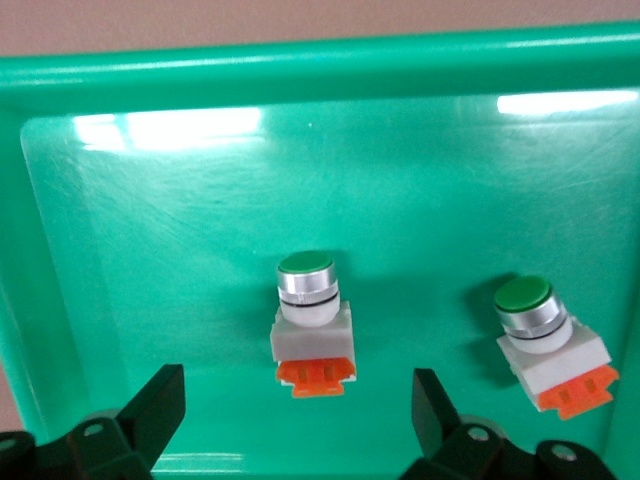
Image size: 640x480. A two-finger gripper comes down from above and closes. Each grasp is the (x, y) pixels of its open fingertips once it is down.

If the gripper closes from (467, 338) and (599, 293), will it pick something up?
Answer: Yes

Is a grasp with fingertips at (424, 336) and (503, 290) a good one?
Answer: No

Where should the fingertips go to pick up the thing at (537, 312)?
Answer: [[480, 359], [594, 307]]

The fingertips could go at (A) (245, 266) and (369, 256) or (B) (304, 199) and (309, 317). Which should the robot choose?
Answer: A

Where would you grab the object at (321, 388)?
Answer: [[254, 317], [373, 308]]

